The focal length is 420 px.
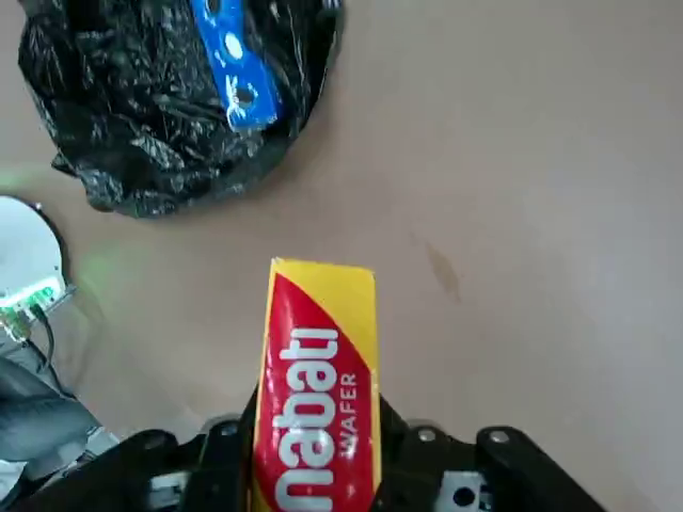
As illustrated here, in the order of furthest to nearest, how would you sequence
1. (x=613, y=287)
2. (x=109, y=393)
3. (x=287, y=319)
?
1. (x=109, y=393)
2. (x=613, y=287)
3. (x=287, y=319)

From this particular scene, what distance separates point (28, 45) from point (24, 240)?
10.53 inches

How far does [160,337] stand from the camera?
2.138 ft

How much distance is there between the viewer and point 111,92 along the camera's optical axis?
49.5 cm

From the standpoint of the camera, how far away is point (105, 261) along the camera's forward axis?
61.4cm

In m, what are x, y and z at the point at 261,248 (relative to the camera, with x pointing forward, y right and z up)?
(0.544, -0.107, 0.018)

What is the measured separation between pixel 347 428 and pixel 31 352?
77.0cm

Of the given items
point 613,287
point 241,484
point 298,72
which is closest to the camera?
point 241,484

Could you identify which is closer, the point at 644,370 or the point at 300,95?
the point at 300,95

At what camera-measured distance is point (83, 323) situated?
0.678 m

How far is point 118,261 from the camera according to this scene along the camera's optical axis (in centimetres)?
60.8

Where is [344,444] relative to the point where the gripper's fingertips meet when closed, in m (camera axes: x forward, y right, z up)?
(-0.061, 0.008, 0.009)

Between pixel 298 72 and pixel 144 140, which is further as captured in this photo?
pixel 144 140

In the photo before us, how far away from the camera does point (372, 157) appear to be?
46.5 cm

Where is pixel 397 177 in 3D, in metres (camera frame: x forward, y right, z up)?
(0.469, 0.061, 0.096)

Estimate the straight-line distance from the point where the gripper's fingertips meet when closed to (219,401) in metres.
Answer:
0.588

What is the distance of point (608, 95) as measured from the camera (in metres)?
0.392

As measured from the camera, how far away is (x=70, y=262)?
0.630m

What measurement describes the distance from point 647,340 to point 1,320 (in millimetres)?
825

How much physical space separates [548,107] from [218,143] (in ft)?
1.178

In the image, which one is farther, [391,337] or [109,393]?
[109,393]

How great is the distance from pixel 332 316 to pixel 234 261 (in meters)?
0.480

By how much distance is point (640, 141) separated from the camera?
40.1cm

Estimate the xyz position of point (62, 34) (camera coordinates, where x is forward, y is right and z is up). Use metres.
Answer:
(0.460, -0.314, 0.255)

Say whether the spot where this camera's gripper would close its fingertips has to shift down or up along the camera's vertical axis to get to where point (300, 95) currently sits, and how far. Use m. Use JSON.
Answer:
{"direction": "up", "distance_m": 0.207}

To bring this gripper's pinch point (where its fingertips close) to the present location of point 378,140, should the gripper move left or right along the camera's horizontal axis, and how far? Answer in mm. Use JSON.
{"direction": "right", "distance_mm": 47}

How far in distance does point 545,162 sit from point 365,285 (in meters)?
0.393
